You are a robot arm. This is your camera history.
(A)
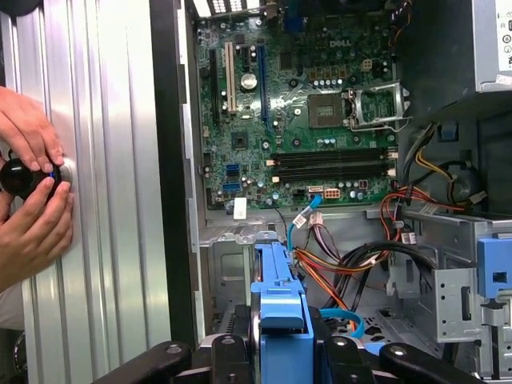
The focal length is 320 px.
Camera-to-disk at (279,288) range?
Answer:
6 in
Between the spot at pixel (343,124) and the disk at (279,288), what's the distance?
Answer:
12 in
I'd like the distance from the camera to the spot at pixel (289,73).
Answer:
16 in
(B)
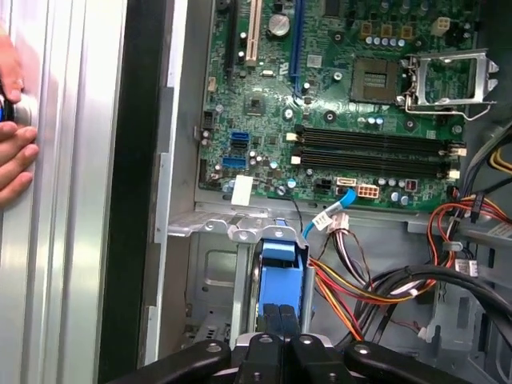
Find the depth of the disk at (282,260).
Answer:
7 in
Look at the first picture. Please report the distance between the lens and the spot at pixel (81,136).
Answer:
17 in
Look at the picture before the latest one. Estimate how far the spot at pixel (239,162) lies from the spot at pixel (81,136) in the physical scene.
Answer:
9 in
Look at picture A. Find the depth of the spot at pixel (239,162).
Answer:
16 in
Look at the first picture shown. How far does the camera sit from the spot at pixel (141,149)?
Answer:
17 in
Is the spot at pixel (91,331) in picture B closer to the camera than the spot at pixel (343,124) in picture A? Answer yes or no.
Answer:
yes
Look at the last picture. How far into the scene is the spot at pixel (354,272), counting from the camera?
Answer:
11 in
